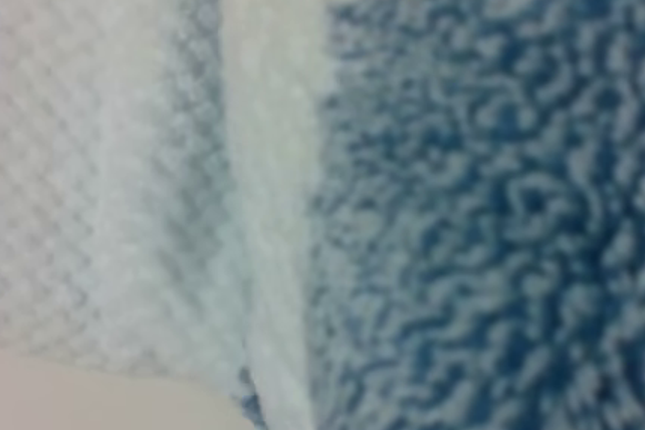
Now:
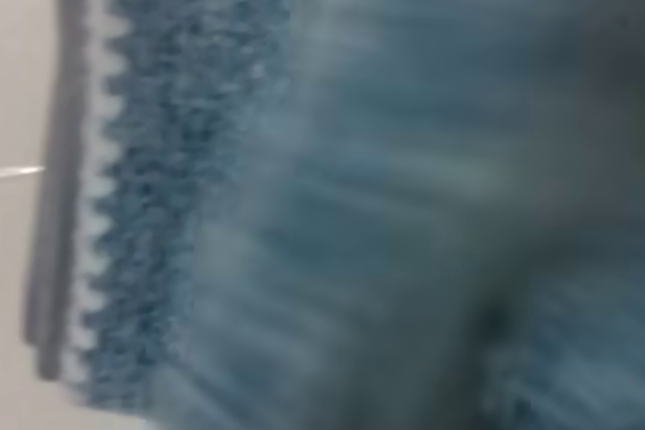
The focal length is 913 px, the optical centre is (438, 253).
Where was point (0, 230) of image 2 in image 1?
out of view
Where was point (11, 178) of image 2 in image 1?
out of view
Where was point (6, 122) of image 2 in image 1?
out of view
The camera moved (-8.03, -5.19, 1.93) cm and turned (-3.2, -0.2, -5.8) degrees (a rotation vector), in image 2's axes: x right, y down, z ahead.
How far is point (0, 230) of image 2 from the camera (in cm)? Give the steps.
Same point in image 1: out of view, so can't triangulate
Depth by eye ~ 23.1 cm
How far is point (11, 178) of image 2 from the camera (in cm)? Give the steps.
Same point in image 1: out of view, so can't triangulate
Depth by eye ~ 22.6 cm
